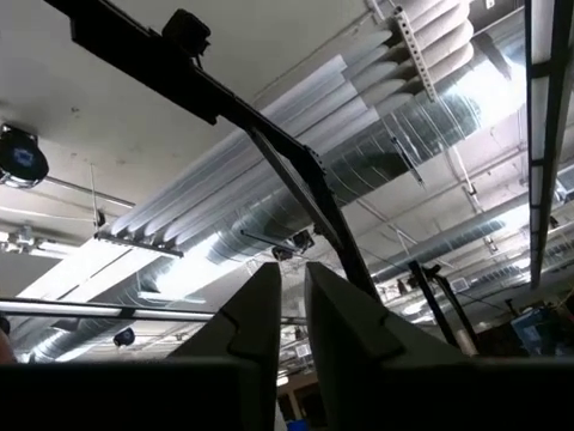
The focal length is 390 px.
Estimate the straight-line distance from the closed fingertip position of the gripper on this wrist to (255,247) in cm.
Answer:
314.8

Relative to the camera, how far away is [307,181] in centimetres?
87.7

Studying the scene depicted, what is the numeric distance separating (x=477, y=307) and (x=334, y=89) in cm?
589.9

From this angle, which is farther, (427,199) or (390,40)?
(427,199)

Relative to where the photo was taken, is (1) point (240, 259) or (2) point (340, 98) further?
(1) point (240, 259)

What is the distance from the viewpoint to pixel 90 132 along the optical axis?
2345mm

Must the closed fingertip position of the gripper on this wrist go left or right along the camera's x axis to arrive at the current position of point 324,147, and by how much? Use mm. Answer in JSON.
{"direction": "right", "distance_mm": 219}

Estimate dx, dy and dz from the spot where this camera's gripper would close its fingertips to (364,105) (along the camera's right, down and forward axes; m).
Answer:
(0.413, -0.614, 2.029)

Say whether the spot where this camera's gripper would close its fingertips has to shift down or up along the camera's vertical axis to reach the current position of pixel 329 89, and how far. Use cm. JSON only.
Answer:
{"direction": "up", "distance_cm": 65.2}

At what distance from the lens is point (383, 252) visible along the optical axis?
5.787 m

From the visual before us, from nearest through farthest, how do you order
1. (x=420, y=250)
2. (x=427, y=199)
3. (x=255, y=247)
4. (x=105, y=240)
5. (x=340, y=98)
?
(x=340, y=98), (x=105, y=240), (x=255, y=247), (x=427, y=199), (x=420, y=250)

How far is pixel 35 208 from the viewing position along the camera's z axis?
2755 mm

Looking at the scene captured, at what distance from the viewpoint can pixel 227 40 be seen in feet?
6.770

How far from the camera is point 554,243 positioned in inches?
245.59

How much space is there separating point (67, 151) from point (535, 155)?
121.28 inches

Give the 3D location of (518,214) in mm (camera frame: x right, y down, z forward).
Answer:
(2867, -9, 5021)

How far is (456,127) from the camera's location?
2681 mm

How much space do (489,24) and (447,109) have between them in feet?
1.667

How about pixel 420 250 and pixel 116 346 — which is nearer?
pixel 116 346

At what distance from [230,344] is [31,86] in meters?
2.431

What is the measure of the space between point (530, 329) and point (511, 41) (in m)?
2.131

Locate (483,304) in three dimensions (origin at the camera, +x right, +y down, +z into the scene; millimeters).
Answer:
(3228, 1469, 6629)

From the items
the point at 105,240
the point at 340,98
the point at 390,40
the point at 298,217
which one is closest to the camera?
the point at 390,40

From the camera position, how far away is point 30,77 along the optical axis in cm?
190.5

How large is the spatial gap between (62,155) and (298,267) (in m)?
2.990

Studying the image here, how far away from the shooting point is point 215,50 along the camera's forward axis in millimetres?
2087

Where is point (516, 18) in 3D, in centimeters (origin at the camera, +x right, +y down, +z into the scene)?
(130.2, -112.3, 228.6)
